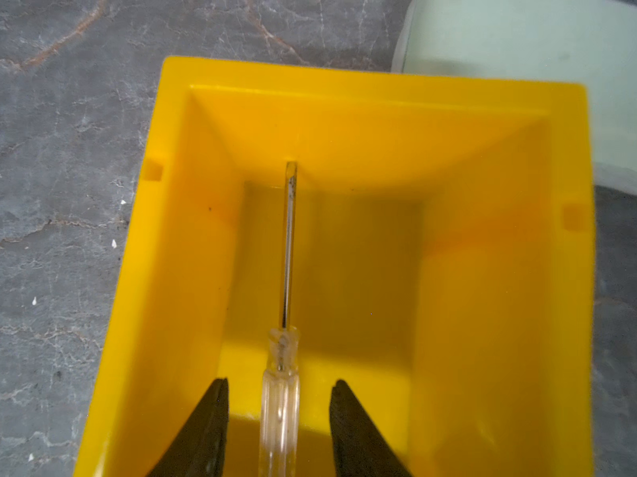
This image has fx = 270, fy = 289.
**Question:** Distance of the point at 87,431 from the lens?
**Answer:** Along the camera's viewing axis, the point at 87,431 is 2.3 in out.

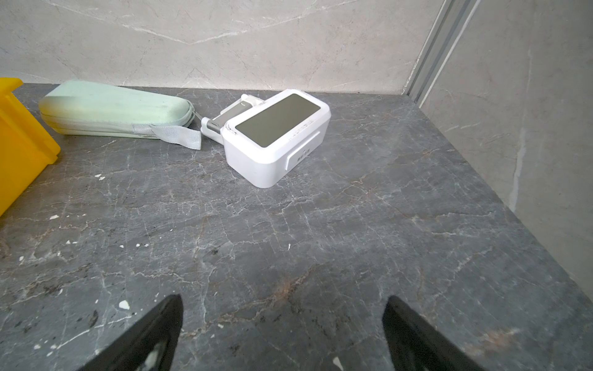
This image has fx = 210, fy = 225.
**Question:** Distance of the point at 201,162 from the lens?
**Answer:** Along the camera's viewing axis, the point at 201,162 is 10.0 in out.

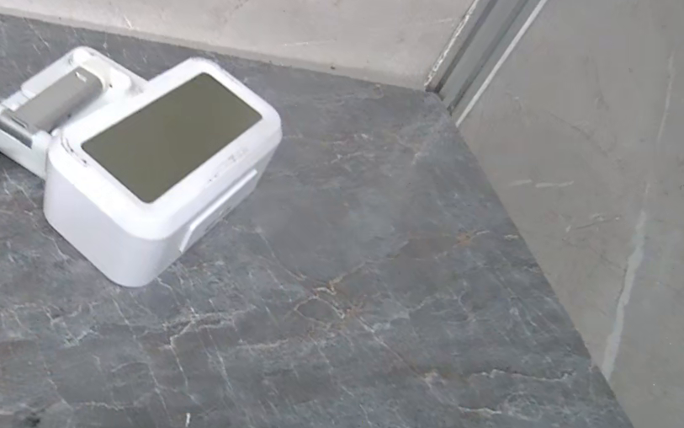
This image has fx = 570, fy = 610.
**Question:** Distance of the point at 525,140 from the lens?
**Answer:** Along the camera's viewing axis, the point at 525,140 is 21.1 in out.

